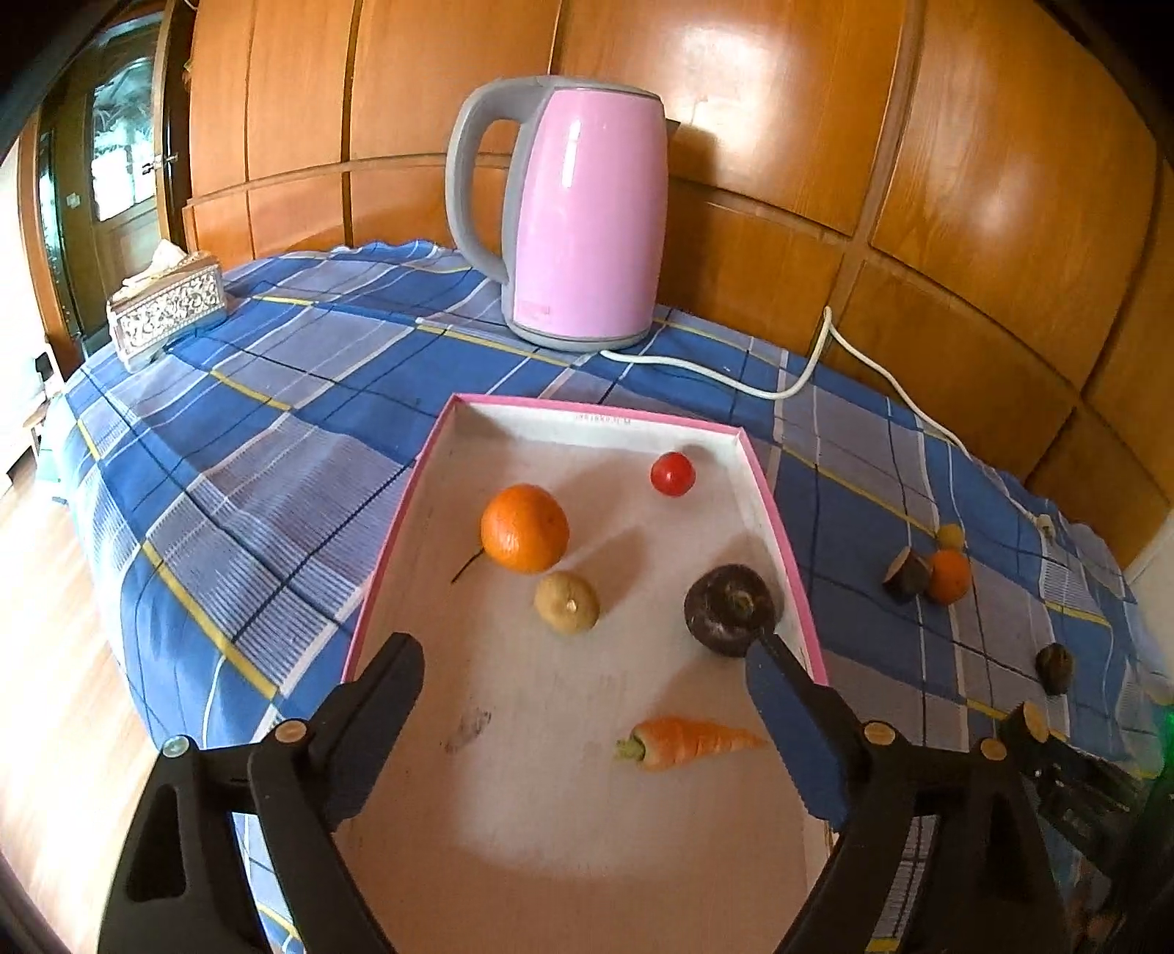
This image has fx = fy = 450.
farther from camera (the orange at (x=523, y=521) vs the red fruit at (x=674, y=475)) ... the red fruit
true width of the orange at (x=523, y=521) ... 4.0 cm
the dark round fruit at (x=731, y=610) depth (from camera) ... 18.8 cm
